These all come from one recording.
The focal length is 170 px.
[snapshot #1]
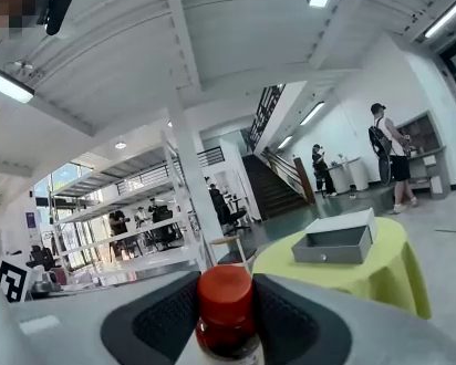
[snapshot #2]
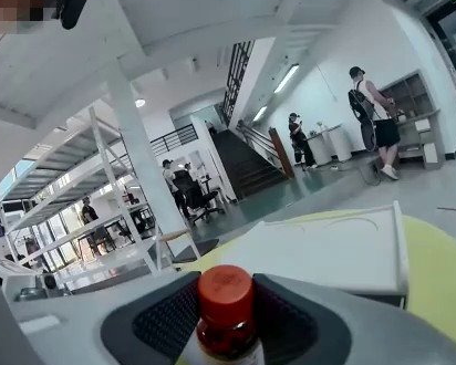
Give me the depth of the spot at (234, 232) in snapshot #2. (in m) 1.94
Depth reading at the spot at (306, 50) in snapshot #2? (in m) 3.02
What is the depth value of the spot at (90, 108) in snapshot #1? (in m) 2.00
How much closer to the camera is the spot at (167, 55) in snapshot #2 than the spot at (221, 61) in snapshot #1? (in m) 0.31
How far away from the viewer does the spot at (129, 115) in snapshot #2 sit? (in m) 1.77
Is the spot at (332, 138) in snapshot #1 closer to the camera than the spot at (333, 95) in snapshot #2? no
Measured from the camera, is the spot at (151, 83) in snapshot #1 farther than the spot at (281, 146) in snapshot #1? no
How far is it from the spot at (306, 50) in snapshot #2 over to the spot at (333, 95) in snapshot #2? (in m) 1.21
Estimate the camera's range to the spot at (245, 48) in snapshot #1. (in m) 1.99
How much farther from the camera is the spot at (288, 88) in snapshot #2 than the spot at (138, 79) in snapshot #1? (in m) 2.36
